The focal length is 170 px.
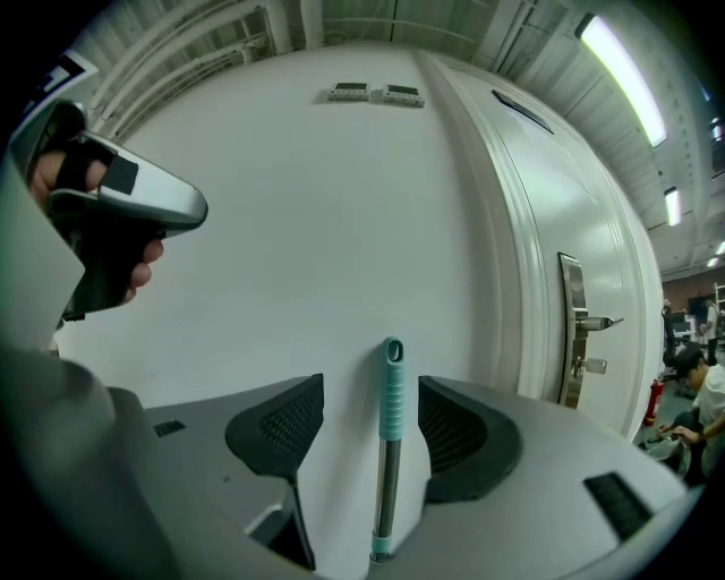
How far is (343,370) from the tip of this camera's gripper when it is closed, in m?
0.07

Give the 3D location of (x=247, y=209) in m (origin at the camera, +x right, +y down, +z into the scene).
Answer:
(-0.157, -0.109, 0.187)

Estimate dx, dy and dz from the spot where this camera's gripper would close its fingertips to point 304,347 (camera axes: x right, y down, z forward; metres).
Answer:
(-0.057, 0.005, 0.061)

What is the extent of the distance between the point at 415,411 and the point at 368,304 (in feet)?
0.42

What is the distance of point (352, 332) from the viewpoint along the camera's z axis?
172mm

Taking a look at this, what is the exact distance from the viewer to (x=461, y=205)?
0.20m

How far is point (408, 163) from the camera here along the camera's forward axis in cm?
21.1

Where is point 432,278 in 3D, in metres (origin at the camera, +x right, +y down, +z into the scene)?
(0.074, -0.015, 0.185)

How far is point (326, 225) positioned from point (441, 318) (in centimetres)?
16.6

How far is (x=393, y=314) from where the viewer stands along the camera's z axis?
0.579 ft

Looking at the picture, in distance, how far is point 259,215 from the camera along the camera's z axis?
186 mm

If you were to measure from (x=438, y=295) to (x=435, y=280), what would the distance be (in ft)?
0.06

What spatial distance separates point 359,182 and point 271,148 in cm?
16.8

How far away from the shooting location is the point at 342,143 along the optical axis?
0.697ft

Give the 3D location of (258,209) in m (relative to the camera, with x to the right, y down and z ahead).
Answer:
(-0.139, -0.106, 0.188)

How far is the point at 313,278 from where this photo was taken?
0.18 m

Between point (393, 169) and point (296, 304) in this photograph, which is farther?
point (393, 169)

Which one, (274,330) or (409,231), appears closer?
(274,330)

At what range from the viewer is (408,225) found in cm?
19.4

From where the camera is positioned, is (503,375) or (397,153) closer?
(503,375)

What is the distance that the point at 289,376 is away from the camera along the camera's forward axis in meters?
0.16

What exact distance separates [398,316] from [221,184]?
0.32m

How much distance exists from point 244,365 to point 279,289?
9.6 centimetres

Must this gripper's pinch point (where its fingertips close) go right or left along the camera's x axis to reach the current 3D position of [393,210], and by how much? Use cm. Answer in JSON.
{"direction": "right", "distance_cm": 4.0}

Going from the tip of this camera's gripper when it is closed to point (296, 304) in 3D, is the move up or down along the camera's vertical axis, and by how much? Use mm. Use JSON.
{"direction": "up", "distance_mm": 39}
